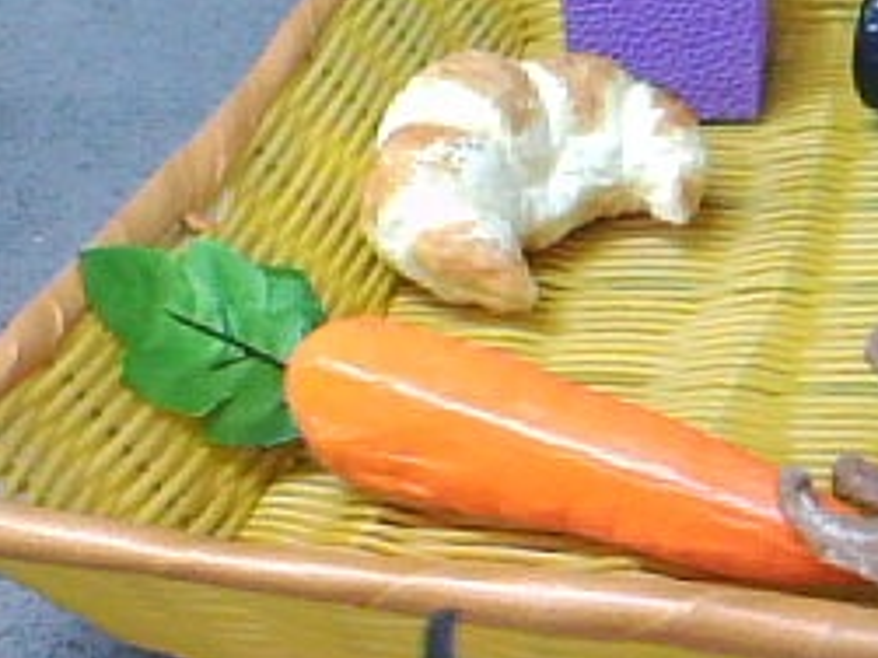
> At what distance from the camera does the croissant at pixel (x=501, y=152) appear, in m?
0.467 m
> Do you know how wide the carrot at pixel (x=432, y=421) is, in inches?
1.2 in
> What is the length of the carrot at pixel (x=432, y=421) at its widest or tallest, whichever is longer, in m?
0.115 m
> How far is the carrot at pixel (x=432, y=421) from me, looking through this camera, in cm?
37.5 cm
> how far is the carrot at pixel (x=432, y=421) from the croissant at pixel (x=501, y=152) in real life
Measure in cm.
11.7 cm
